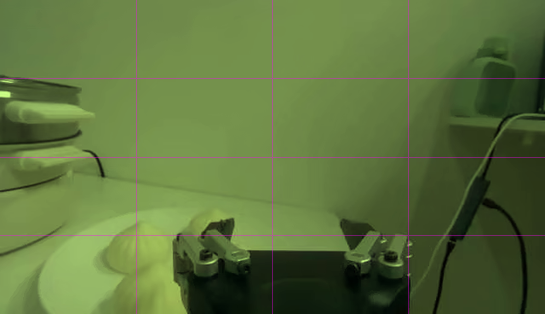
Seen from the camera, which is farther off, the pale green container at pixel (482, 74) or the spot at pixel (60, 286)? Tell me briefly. the pale green container at pixel (482, 74)
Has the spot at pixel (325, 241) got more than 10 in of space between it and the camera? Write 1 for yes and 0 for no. 1
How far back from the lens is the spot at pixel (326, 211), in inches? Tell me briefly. Somewhere near 27.0 in.
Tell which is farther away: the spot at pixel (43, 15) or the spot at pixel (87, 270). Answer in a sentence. That's the spot at pixel (43, 15).
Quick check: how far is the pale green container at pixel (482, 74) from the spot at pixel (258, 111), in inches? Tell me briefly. About 18.6 in apart.
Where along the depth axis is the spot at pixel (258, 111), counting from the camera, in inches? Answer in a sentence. It's roughly 25.5 in from the lens.
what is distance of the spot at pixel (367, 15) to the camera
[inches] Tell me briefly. 23.5 in.
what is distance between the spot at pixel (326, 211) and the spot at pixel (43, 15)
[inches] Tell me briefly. About 31.7 in, straight-line.
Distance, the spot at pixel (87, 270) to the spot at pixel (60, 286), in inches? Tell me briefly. roughly 1.5 in
